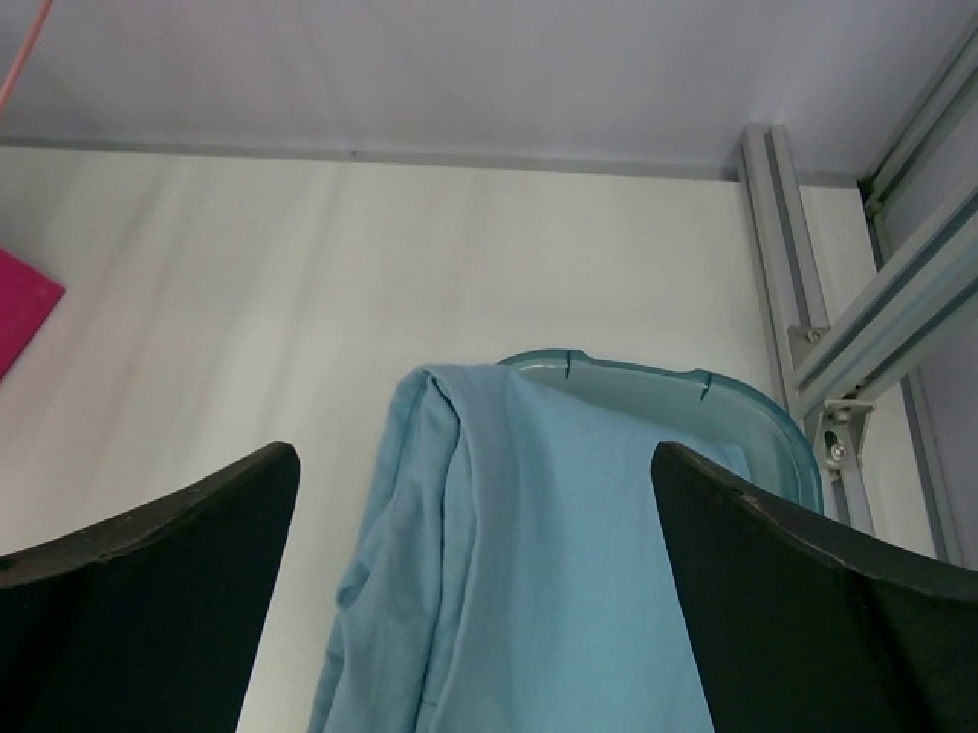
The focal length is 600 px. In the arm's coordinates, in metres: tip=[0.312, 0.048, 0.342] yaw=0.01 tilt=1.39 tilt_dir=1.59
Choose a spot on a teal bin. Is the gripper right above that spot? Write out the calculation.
Teal bin: at (700, 403)
Going straight down, the gripper lands at: (500, 594)
Error right in the picture ~ 0.144 m
Error up in the picture ~ 0.138 m
Picture right, in the arm's axes = (cos(yaw), sin(yaw)) = (cos(0.01), sin(0.01)) = (1.000, 0.010)
Picture up, in the arm's axes = (-sin(yaw), cos(yaw)) = (-0.010, 1.000)
Move = error right * picture right + error up * picture up = 0.144 * (1.000, 0.010) + 0.138 * (-0.010, 1.000) = (0.143, 0.139) m
Target = tip + move = (0.312, 0.048) + (0.143, 0.139) = (0.455, 0.187) m
Length of the move = sqrt(0.143**2 + 0.139**2) = 0.199 m
Lined up (within 0.02 m)? 0.199 >= 0.02, so no
